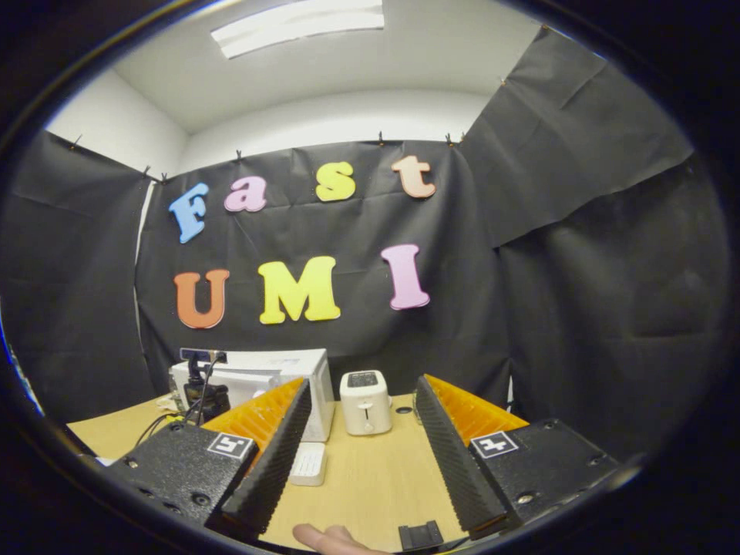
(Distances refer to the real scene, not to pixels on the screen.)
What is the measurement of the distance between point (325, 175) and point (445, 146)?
713 millimetres

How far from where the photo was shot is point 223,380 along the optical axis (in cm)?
47.9

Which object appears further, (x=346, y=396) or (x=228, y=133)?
(x=228, y=133)

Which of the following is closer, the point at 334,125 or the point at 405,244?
the point at 405,244

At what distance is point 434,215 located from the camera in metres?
1.076

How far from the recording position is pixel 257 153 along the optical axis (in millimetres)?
1202

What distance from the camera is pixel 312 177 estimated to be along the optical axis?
114.6 cm

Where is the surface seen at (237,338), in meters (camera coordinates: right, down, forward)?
(-0.581, 0.301, 0.939)

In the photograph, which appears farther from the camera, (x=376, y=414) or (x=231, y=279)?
(x=231, y=279)

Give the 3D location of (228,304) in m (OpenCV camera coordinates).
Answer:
(-0.630, 0.133, 0.965)

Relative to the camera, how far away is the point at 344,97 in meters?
1.442

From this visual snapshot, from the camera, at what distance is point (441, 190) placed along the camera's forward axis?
109.8cm

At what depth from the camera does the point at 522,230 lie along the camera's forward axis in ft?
2.583

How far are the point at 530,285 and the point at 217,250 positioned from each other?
136.3 centimetres

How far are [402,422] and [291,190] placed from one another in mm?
1211

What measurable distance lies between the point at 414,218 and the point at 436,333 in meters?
0.589

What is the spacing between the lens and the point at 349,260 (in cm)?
106.5

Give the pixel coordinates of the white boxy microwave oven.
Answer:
(318, 396)
